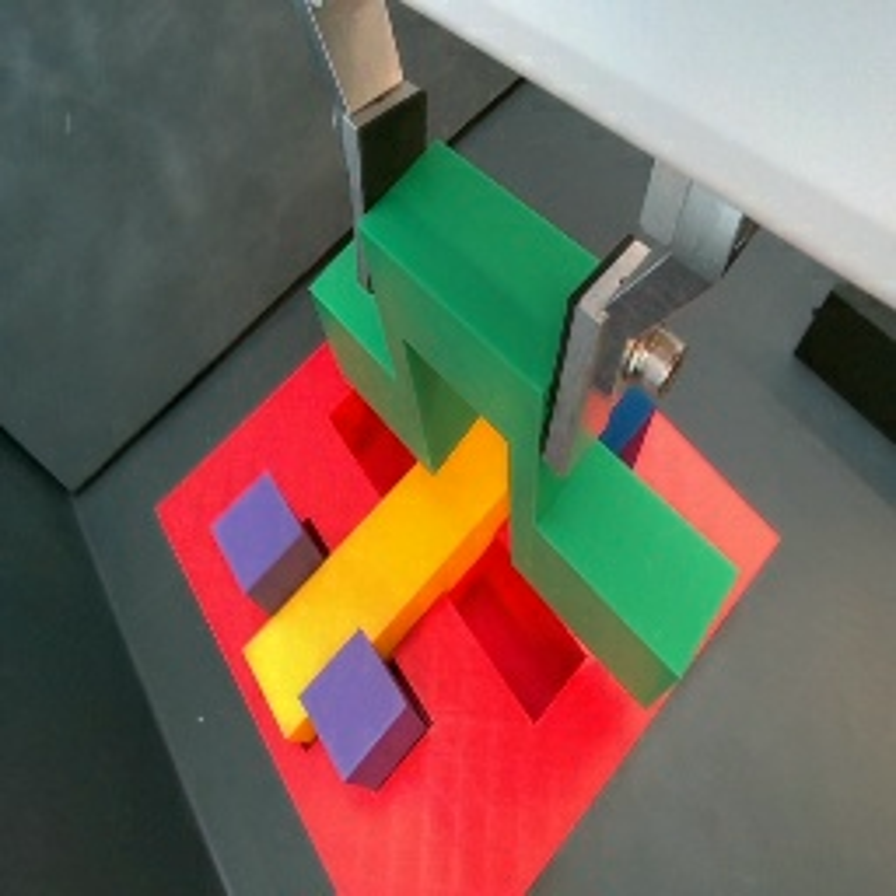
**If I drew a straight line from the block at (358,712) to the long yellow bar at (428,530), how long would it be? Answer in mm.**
71

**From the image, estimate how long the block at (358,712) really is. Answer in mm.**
47

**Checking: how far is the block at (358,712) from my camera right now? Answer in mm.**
201

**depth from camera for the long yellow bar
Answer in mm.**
250

